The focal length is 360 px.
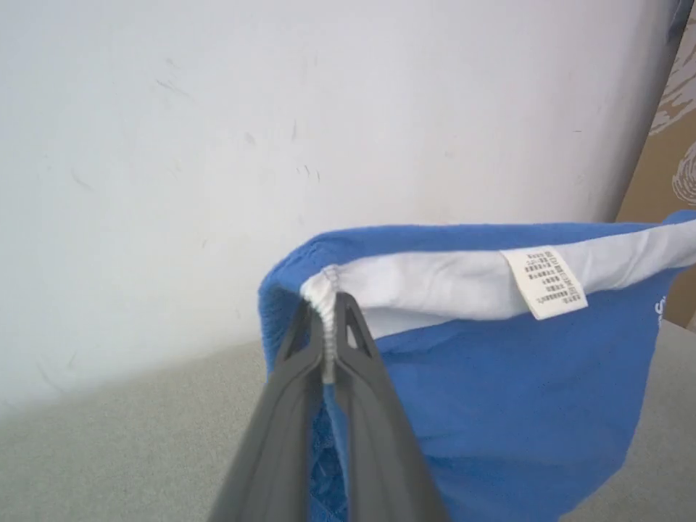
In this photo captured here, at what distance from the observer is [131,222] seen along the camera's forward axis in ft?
1.459

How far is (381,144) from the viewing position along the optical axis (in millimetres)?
576

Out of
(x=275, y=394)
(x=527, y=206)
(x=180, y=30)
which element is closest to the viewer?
(x=275, y=394)

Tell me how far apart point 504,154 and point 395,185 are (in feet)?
0.867

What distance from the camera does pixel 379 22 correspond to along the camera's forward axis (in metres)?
0.502

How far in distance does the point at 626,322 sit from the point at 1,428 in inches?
23.12

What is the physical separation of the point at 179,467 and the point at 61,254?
0.976 ft

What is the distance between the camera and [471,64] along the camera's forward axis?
0.601 m

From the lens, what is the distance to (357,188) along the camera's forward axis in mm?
584

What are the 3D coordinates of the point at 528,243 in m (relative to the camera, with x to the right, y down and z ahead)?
(0.075, -0.007, 0.149)

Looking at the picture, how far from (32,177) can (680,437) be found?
0.734 metres

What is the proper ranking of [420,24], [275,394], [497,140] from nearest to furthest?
[275,394] < [420,24] < [497,140]

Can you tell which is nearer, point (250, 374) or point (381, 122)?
point (250, 374)

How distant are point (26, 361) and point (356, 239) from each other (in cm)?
55.3

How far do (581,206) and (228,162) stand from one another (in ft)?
2.925

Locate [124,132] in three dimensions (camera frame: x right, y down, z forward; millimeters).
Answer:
(-258, -149, 408)

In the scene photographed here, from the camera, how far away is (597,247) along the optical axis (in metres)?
0.157

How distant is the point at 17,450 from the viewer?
0.332 metres

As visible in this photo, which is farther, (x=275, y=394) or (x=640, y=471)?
(x=640, y=471)

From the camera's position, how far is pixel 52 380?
46.6 cm

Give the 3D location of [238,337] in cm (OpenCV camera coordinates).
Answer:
(-18.3, 12.7, 58.3)

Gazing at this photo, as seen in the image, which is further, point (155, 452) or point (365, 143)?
point (365, 143)

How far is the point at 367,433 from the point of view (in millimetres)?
64
